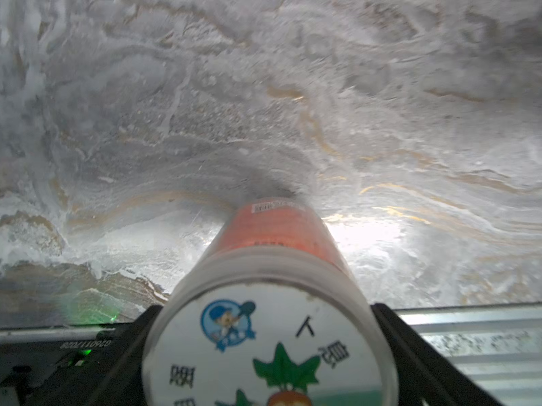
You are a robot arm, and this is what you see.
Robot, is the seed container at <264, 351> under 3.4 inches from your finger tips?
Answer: Yes.
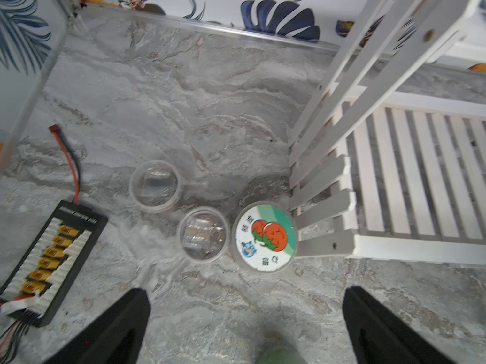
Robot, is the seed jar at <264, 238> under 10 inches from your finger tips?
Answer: Yes.
